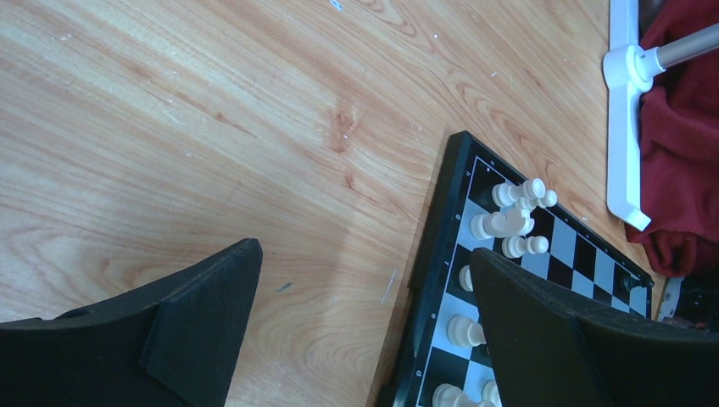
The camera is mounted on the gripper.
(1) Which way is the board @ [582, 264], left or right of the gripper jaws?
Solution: right
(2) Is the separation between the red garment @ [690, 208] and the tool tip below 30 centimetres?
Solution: no
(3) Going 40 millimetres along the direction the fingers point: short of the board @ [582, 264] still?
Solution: yes
